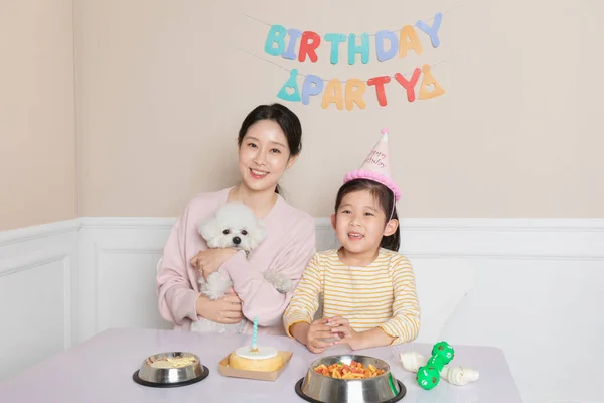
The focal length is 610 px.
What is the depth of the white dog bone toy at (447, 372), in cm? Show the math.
Edge pixels: (399, 356), (477, 379)
True span ≈ 17.4 cm
Span in the image = sqrt((477 - 399)^2 + (379 - 356)^2) = 81 px
Depth = focal length * true span / span in the image = 610 * 17.4 / 81 = 131.0 cm
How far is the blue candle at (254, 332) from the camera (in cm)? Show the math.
Edge pixels: (254, 317), (254, 351)
True span ≈ 8.0 cm
Span in the image = 351 - 317 = 34 px
Depth = focal length * true span / span in the image = 610 * 8.0 / 34 = 143.5 cm
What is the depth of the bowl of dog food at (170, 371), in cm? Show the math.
Edge pixels: (132, 375), (209, 371)
True span ≈ 16.3 cm
Span in the image = sqrt((209 - 132)^2 + (375 - 371)^2) = 77 px
Depth = focal length * true span / span in the image = 610 * 16.3 / 77 = 129.1 cm
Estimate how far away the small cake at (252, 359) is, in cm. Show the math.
Edge pixels: (228, 358), (283, 359)
True span ≈ 12.2 cm
Span in the image = sqrt((283 - 228)^2 + (359 - 358)^2) = 55 px
Depth = focal length * true span / span in the image = 610 * 12.2 / 55 = 135.3 cm
